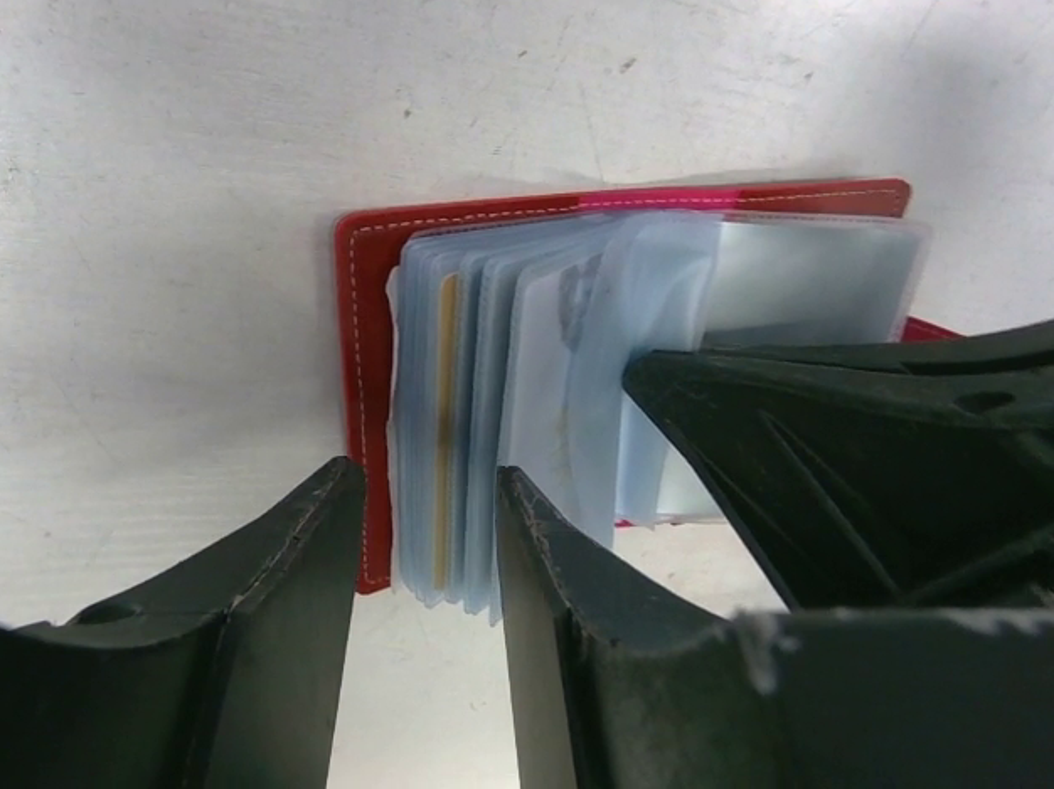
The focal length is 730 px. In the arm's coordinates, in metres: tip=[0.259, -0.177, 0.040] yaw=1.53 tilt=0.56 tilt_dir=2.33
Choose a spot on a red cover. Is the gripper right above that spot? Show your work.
Red cover: at (372, 232)
Going straight down, the gripper lands at: (377, 407)
Error right in the picture: about 0.000 m
Error up in the picture: about 0.042 m
Picture right, in the arm's axes = (cos(yaw), sin(yaw)) = (cos(1.53), sin(1.53)) = (0.041, 0.999)
Picture up, in the arm's axes = (-sin(yaw), cos(yaw)) = (-0.999, 0.041)
Move = error right * picture right + error up * picture up = 0.000 * (0.041, 0.999) + 0.042 * (-0.999, 0.041) = (-0.042, 0.002) m
Target = tip + move = (0.259, -0.177) + (-0.042, 0.002) = (0.217, -0.175) m
Length of the move = sqrt((-0.042)^2 + 0.002^2) = 0.042 m
Lined up (within 0.02 m)? 0.042 >= 0.02, so no
